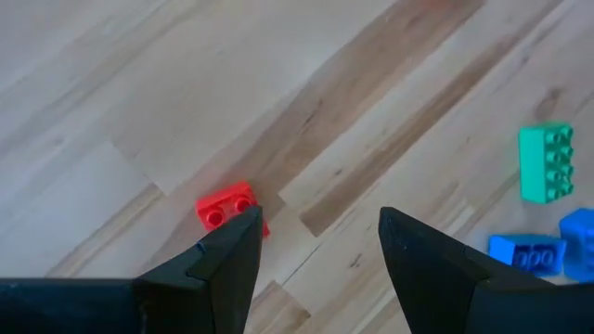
(1) To move the blue brick at <533, 251> to the centre of the picture, should it be slid left or right?
Solution: left
(2) Ranked by vertical place in the image, with rank 1 nearest the top edge, which of the green block at <545, 148> or the red block at <221, 205> has the lower-numbered rank?
Solution: the green block
(3) If a robot used the green block at <545, 148>'s position as its estimate of where the red block at <221, 205> is, which way would that estimate be off in the image, left or right?
Solution: right
(4) Suppose the green block at <545, 148> is dragged straight away from the red block at <221, 205>. Which way does it move in the camera's view, right or left?
Solution: right
(5) If the photo is cropped starting at the lower edge, would the blue brick at <533, 251> be removed before the green block at <545, 148>?
Solution: yes
